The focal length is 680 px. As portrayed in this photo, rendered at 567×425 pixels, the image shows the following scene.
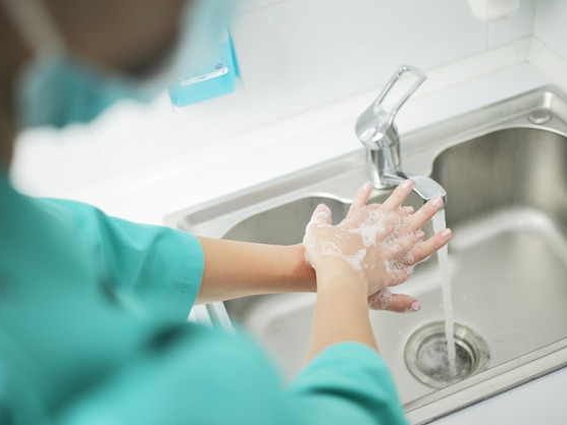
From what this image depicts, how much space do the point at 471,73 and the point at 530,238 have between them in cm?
32

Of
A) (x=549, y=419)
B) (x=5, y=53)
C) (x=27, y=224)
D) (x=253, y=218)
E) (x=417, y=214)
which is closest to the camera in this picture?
(x=5, y=53)

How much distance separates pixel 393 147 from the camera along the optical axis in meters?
1.05

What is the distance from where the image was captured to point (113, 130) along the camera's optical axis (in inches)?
43.6

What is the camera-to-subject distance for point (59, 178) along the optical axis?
44.9 inches

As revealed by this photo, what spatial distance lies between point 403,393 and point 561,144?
48 centimetres

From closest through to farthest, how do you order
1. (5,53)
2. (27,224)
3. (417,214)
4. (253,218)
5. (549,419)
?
(5,53)
(27,224)
(549,419)
(417,214)
(253,218)

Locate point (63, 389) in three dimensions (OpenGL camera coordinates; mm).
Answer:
(-115, -93, -352)

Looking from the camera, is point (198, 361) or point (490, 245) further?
point (490, 245)

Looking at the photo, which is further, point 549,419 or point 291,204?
point 291,204

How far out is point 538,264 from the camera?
116cm

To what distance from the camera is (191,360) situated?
0.38m

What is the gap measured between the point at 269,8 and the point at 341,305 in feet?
1.85

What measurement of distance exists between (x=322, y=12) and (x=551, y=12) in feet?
1.35

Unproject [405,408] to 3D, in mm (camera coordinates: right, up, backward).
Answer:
(143, -229, -794)

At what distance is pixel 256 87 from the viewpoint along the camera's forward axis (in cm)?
114

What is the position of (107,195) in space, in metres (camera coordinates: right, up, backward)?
(-0.30, 0.03, -1.15)

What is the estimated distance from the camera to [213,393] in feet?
1.24

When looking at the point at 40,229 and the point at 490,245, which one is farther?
the point at 490,245

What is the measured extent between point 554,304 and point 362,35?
0.54m

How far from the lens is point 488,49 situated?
1.25 m

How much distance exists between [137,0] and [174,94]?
2.70 ft

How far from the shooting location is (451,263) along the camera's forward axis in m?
1.21
